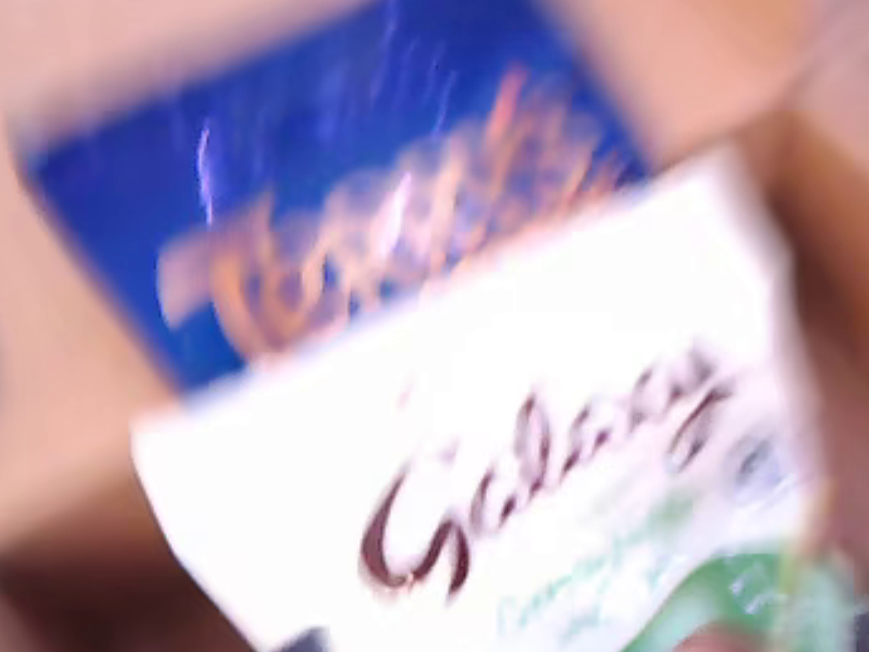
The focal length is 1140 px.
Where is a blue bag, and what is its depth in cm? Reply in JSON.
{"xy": [358, 167], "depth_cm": 21.6}
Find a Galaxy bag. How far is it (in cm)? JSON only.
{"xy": [583, 595], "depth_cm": 20.2}
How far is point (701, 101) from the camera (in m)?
0.240
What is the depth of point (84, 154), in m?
0.219
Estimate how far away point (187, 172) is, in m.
0.216
